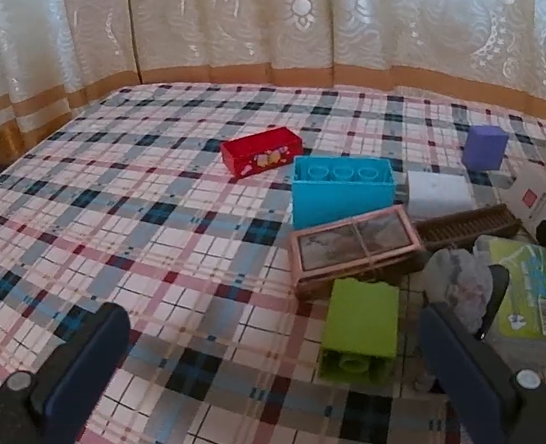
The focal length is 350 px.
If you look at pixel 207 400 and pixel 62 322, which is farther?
pixel 62 322

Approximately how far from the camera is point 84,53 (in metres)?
0.474

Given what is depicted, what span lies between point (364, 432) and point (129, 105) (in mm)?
484

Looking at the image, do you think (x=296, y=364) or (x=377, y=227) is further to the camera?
(x=377, y=227)

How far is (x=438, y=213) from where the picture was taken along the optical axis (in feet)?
0.743

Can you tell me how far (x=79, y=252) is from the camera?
225mm

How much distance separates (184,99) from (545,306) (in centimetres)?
46.3

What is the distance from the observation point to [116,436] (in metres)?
0.128

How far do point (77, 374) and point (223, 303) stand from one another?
0.122 m

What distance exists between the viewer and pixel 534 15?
0.294 meters

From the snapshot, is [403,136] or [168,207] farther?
[403,136]

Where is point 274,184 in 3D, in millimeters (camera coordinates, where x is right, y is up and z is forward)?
(1, 30, 278)

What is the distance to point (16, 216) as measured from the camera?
0.862 feet

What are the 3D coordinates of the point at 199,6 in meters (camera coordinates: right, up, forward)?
(-0.105, 0.302, 0.417)

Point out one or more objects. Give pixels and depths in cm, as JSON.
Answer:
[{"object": "glossy lime-green studded brick", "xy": [360, 330], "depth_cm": 13.9}, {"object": "plaid tablecloth", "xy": [112, 215], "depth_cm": 25.7}]

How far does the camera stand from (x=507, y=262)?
0.165 meters

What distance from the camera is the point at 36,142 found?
1.896ft

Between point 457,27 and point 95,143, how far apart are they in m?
0.472
